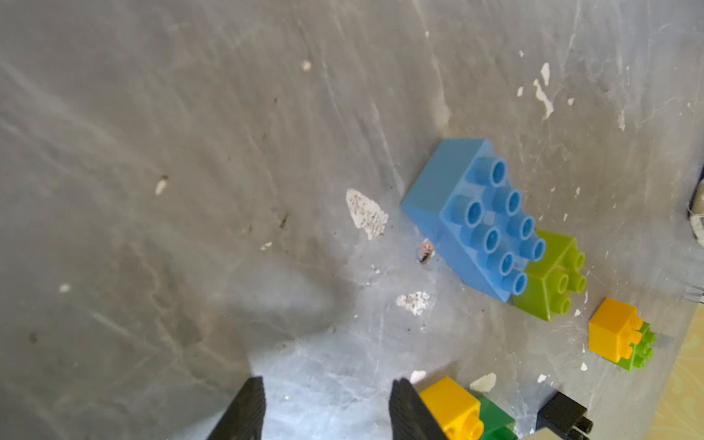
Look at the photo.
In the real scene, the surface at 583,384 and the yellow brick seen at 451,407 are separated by 219 mm, point to point.
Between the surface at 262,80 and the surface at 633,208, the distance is 310 mm.
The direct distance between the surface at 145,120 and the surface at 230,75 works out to 23 mm.
